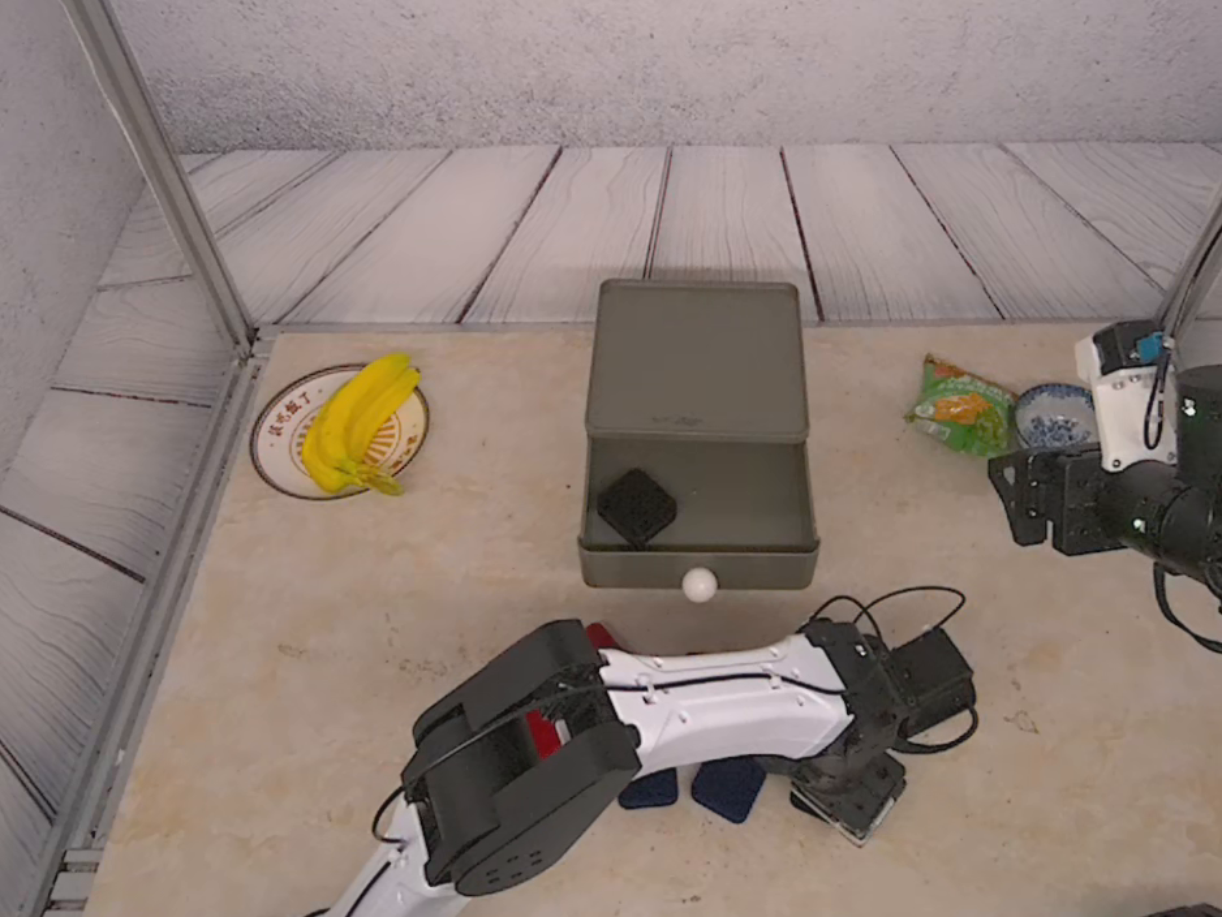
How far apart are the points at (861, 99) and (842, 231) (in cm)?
17.0
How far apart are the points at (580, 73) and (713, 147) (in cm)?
16.9
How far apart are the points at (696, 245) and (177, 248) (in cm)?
60.2
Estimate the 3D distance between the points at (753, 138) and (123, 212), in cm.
66.9
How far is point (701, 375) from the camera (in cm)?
89.9
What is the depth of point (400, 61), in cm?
100.5
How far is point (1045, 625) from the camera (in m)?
0.98
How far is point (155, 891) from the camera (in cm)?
81.9
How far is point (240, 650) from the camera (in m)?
0.96
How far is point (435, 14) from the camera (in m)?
0.97
